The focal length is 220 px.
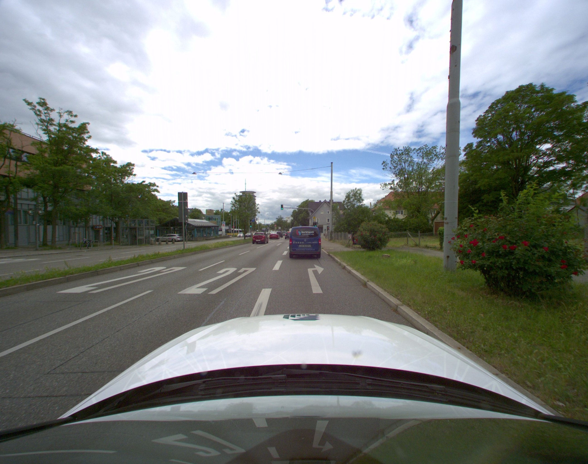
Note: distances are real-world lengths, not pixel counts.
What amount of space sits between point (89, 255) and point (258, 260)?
51.0 feet

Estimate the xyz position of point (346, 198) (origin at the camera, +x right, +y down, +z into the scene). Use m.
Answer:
(7.08, -4.68, 31.88)

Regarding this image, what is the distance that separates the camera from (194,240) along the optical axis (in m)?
42.0

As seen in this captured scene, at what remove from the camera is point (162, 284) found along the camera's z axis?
6356 millimetres

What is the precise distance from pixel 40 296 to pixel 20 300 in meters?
0.42

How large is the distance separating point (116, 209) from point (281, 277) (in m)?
33.3

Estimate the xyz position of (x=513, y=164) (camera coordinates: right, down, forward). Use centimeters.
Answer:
(2204, -669, 2255)

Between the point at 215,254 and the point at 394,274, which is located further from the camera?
the point at 215,254

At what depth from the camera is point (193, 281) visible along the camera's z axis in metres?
6.86

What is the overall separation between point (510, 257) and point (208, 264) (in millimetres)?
10395

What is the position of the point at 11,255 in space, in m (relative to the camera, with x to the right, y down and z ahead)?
(-22.20, 1.92, 17.03)

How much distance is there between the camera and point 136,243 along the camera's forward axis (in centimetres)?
2886

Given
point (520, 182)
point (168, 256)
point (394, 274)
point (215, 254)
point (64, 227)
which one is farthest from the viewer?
point (64, 227)

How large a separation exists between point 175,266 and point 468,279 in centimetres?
1077

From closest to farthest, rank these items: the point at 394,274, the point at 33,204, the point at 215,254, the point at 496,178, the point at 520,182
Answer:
the point at 394,274, the point at 215,254, the point at 496,178, the point at 520,182, the point at 33,204

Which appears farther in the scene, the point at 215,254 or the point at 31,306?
the point at 215,254

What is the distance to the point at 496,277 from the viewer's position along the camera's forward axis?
4550mm

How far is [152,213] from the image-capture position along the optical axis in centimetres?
4319

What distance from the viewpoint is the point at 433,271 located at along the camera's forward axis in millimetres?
6491

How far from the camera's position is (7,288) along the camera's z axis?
5257 millimetres

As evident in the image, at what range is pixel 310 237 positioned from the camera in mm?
12089

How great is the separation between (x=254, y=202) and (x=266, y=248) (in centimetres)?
1527
